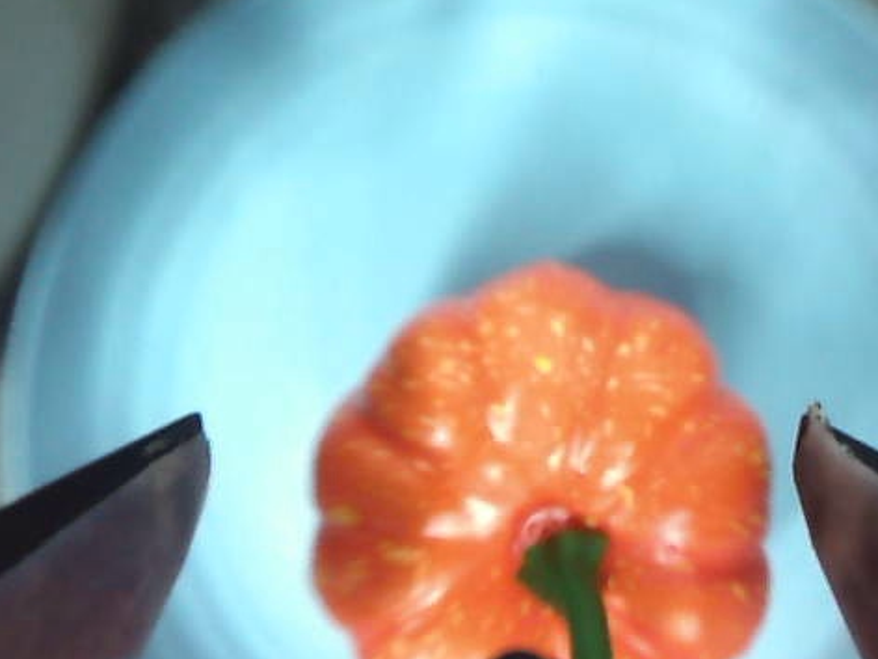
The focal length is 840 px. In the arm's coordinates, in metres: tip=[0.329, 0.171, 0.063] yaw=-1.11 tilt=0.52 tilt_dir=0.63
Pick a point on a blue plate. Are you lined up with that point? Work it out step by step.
Blue plate: at (473, 86)
Where the gripper would land: (505, 436)
Offset right in the picture ~ -0.013 m
Offset up in the picture ~ 0.076 m
Picture right, in the arm's axes = (cos(yaw), sin(yaw)) = (cos(-1.11), sin(-1.11)) = (0.445, -0.896)
Picture up, in the arm's axes = (-sin(yaw), cos(yaw)) = (0.896, 0.445)
Move = offset right * picture right + offset up * picture up = -0.013 * (0.445, -0.896) + 0.076 * (0.896, 0.445) = (0.062, 0.045) m
Goal = tip + move = (0.329, 0.171) + (0.062, 0.045) = (0.391, 0.216) m
Length of the move = sqrt(0.062**2 + 0.045**2) = 0.077 m
Lined up (within 0.02 m)? 0.077 >= 0.02, so no
